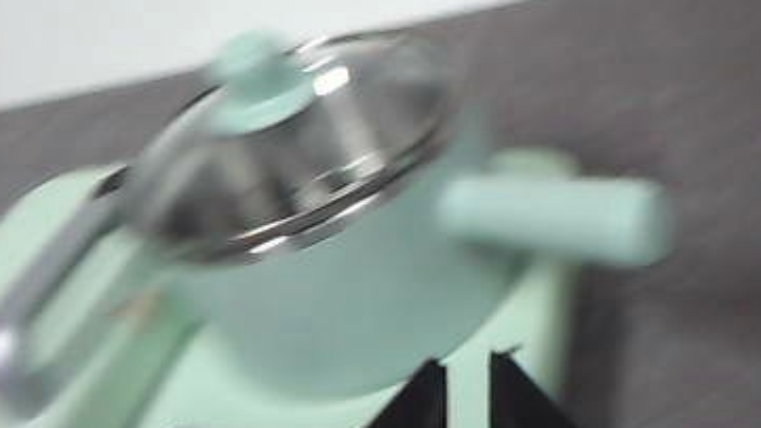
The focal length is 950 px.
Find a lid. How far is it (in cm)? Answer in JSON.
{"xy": [304, 131], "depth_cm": 39.6}
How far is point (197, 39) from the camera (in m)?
0.91
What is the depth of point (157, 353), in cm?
44.2
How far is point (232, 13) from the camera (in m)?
0.89
